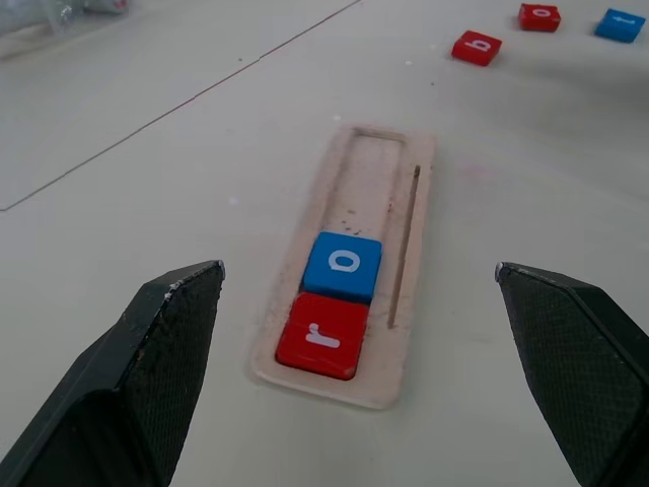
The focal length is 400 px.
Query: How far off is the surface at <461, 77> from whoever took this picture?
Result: ~27.6 cm
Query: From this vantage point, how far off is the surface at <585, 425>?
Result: ~6.8 cm
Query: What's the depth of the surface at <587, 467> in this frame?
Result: ~6.7 cm
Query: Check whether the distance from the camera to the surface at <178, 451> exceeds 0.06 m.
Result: yes
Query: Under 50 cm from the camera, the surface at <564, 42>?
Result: yes
